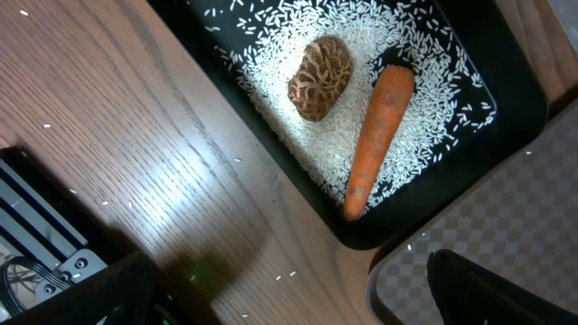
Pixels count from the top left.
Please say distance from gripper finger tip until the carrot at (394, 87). 174 millimeters.
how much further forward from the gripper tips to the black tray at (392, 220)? 142 millimeters.
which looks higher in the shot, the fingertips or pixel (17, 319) The fingertips.
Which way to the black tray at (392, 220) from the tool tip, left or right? Right.
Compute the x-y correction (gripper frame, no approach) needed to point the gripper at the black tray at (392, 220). 91 millimeters to the right / 89 millimeters down.
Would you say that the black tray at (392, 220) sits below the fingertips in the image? No.
